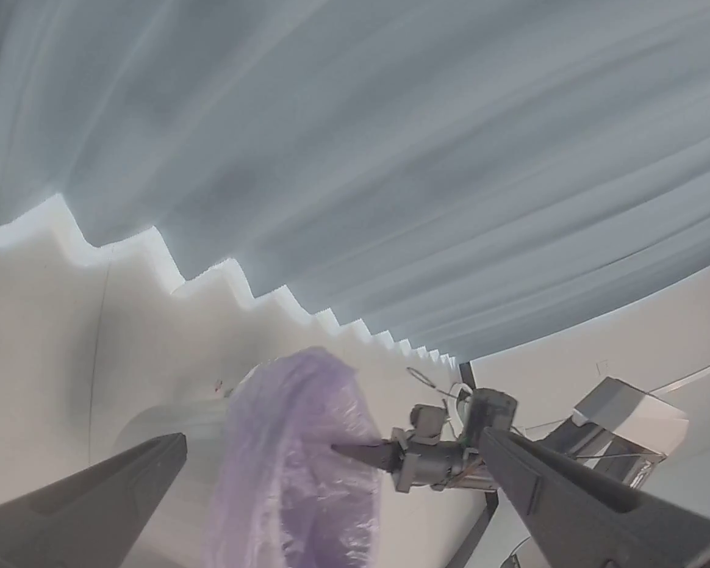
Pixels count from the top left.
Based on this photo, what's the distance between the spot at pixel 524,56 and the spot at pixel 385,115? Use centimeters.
The spot at pixel 524,56 and the spot at pixel 385,115 are 21.3 centimeters apart.
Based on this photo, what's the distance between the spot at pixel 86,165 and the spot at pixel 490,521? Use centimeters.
The spot at pixel 86,165 and the spot at pixel 490,521 are 240.9 centimeters apart.
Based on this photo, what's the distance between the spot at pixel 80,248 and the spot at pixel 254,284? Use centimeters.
The spot at pixel 80,248 and the spot at pixel 254,284 are 48.3 centimeters apart.
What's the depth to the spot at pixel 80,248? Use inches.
From the viewpoint of this photo, the spot at pixel 80,248 is 19.1 inches away.
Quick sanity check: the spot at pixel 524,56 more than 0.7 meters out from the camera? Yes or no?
no
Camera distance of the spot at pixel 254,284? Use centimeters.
The spot at pixel 254,284 is at a depth of 89.9 centimeters.
